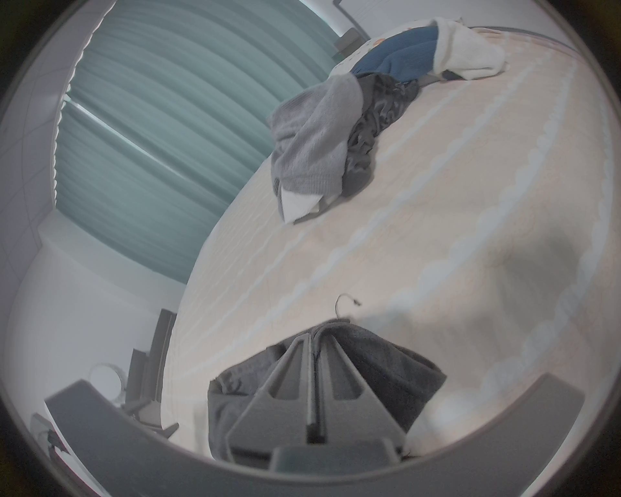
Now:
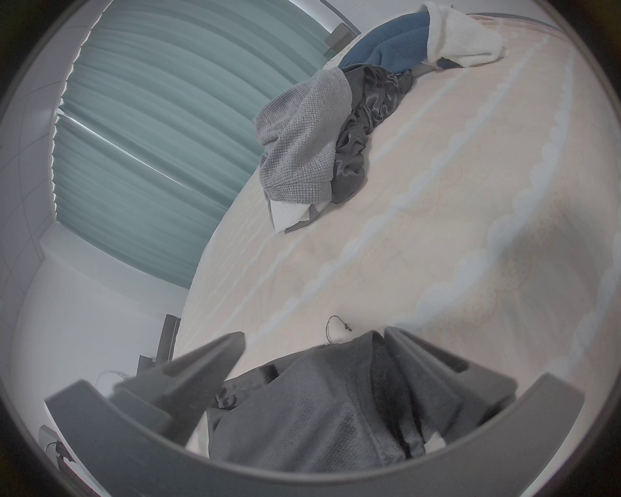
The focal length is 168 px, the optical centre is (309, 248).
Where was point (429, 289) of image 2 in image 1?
[428, 266]
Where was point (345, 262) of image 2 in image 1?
[354, 247]
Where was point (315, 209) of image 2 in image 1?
[325, 202]
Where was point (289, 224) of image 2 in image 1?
[300, 215]
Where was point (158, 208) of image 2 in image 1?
[160, 201]
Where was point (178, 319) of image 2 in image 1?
[173, 314]
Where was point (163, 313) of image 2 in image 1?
[158, 307]
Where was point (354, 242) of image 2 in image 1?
[361, 230]
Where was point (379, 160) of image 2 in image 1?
[385, 160]
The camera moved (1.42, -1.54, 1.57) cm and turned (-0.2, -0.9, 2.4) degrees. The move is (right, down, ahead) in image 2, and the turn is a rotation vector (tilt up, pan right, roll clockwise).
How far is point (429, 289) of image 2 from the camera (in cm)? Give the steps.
Match in image 1: (428, 266)
Lens distortion: too large to triangulate
Estimated depth ≈ 8.6 cm
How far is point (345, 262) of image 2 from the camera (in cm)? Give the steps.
Match in image 1: (354, 247)
Lens distortion: small
With the camera's turn undone = (354, 247) rotated by (0.2, 0.9, -2.4) degrees = (357, 244)
Shift in y = 244 - 262 = -18 px
Pixels from centre = 244 - 248 = -4 px
Depth = (focal length * move down - pixels from centre * move ahead) / shift = (168 * (-1.54) - (-4) * 1.57) / (-18) = (-258.72 - (-6.28)) / (-18) = -252.44 / (-18) = 14.0 cm
